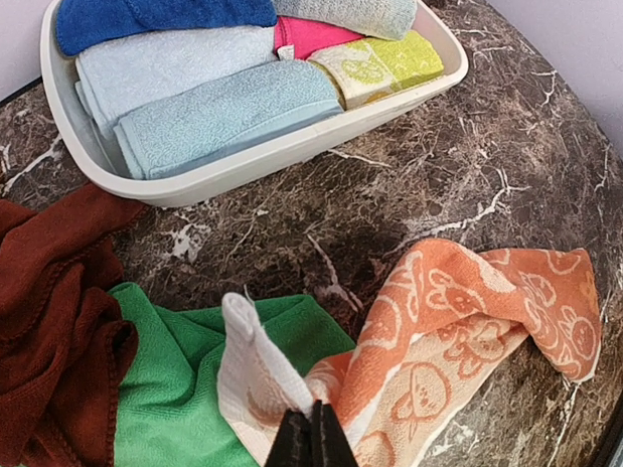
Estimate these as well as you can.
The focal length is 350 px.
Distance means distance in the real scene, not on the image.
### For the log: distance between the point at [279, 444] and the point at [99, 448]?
approx. 143 mm

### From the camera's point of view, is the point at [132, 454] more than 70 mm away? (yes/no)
yes

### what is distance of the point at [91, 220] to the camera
approx. 201 mm

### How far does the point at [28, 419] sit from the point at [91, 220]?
approx. 134 mm

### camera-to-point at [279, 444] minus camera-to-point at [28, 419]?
approx. -45 mm

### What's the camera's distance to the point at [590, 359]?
approx. 262 mm

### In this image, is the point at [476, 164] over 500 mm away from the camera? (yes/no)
no

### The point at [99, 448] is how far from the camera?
approx. 136 mm

